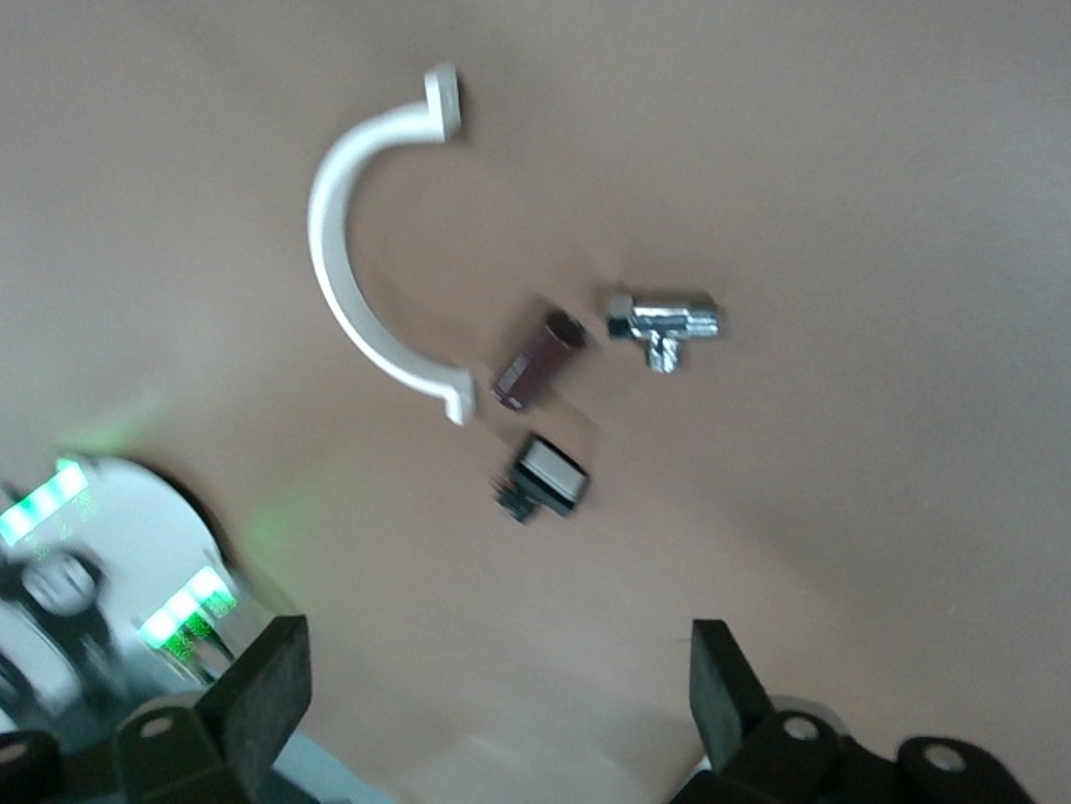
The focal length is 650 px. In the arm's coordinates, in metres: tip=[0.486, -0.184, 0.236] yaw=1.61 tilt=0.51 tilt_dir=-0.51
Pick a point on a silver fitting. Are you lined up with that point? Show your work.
Silver fitting: at (656, 322)
Where the gripper would land: (633, 325)
Gap right in the picture ≈ 0.012 m
Gap up in the picture ≈ 0.003 m
Picture right, in the arm's axes = (cos(yaw), sin(yaw)) = (cos(1.61), sin(1.61)) = (-0.039, 0.999)
Picture up, in the arm's axes = (-sin(yaw), cos(yaw)) = (-0.999, -0.039)
Move = gap right × picture right + gap up × picture up = 0.012 × (-0.039, 0.999) + 0.003 × (-0.999, -0.039) = (-0.003, 0.012) m
Target = tip + move = (0.486, -0.184) + (-0.003, 0.012) = (0.483, -0.172) m
Length of the move = √((-0.003)² + 0.012²) = 0.012 m
Lined up (within 0.02 m)? 0.012 < 0.02, so yes
